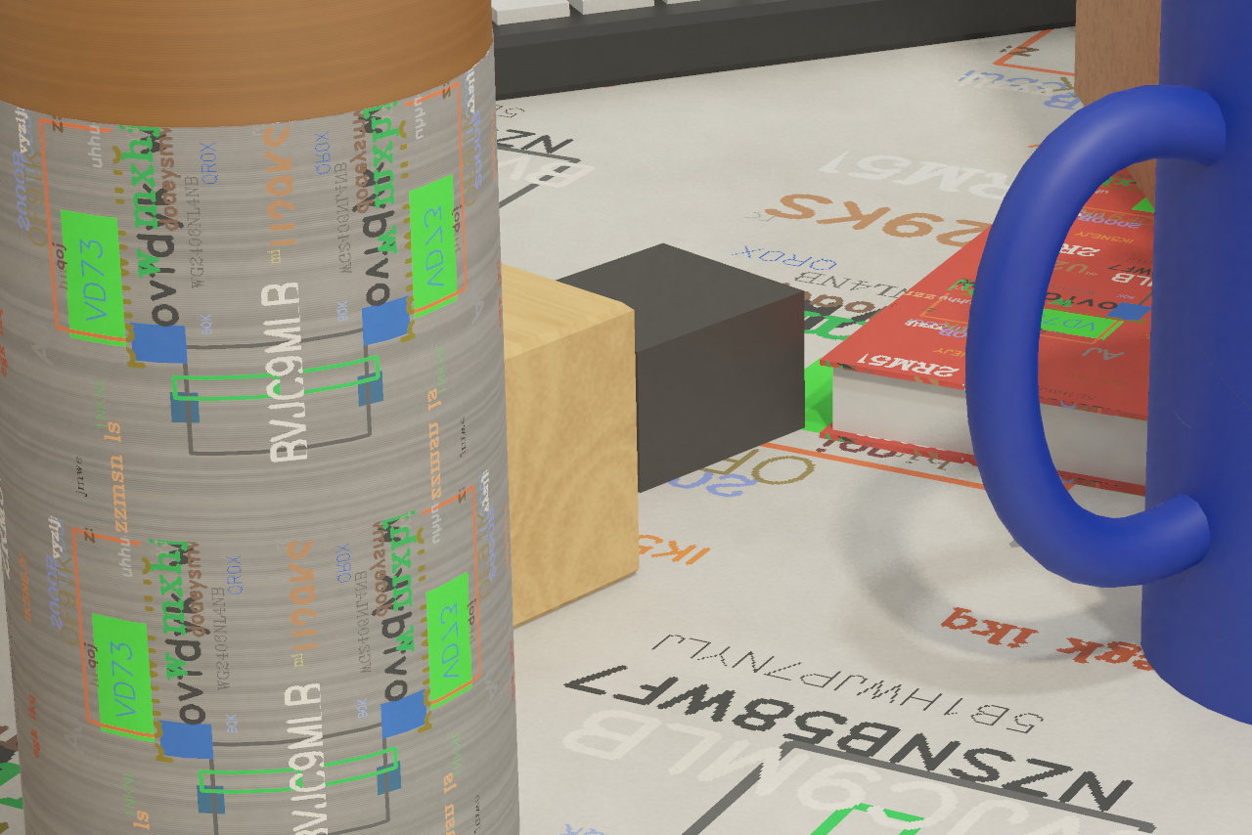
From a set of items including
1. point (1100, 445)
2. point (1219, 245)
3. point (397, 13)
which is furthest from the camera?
point (1100, 445)

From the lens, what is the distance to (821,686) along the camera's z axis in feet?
1.90

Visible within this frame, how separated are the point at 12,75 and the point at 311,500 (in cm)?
5.9

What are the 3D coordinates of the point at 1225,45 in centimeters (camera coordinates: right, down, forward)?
(8.0, -5.0, 53.5)

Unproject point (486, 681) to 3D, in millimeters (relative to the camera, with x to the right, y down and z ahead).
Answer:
(-17, 32, 489)

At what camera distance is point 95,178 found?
1.469 ft

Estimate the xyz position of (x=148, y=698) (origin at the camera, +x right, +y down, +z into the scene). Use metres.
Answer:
(-0.056, 0.033, 0.472)

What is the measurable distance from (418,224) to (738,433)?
0.682ft

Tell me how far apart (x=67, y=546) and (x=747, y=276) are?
0.720 feet

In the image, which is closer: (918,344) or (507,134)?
(918,344)

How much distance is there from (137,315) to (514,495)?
5.74 inches

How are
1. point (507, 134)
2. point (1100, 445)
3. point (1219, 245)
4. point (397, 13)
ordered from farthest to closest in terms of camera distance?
point (507, 134)
point (1100, 445)
point (1219, 245)
point (397, 13)

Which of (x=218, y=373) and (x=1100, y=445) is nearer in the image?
(x=218, y=373)

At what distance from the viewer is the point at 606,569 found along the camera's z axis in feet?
2.00

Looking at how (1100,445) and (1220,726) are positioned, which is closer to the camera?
(1220,726)

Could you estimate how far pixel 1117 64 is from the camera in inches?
29.41

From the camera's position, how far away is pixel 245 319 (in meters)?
0.45

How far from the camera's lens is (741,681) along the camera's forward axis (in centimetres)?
58.3

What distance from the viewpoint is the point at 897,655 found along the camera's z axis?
589mm

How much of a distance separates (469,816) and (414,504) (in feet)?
0.15

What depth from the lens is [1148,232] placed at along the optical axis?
0.71 m

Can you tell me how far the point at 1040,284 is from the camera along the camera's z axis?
533 mm

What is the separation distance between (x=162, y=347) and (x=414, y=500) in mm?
36
